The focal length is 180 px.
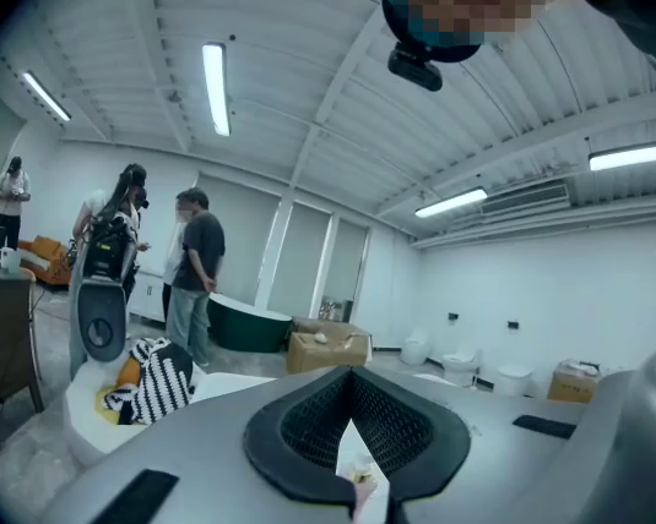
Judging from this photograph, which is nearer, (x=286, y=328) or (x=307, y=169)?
(x=286, y=328)

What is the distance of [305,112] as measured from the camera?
1776 millimetres

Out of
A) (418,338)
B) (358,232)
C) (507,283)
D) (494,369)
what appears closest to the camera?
(494,369)

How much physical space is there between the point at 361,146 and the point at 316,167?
107.6 centimetres

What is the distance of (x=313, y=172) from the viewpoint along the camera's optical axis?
9.521 feet

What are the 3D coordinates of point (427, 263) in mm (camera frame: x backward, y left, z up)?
(-3848, -2247, -18)

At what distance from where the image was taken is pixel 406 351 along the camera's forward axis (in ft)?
9.528

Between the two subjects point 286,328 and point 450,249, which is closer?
point 286,328

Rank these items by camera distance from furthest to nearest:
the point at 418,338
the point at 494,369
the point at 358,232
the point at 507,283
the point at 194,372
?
the point at 358,232
the point at 418,338
the point at 507,283
the point at 494,369
the point at 194,372

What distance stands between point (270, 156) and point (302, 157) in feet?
2.222

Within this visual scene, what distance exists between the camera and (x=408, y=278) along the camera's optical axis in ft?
12.765

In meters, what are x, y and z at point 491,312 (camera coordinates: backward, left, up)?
(-2.265, -2.616, -0.786)

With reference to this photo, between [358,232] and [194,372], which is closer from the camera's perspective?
[194,372]

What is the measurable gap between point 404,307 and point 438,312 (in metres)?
0.759

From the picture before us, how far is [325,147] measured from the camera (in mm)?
2286

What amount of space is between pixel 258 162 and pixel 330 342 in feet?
9.704

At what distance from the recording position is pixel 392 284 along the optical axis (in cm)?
373.7

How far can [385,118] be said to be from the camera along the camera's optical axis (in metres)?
1.606

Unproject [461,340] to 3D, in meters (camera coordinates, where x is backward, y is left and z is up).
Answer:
(-2.575, -2.322, -1.363)

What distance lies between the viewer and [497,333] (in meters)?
2.053

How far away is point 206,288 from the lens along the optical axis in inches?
55.41

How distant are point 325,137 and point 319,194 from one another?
43.84 inches

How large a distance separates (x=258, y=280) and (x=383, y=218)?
2592mm
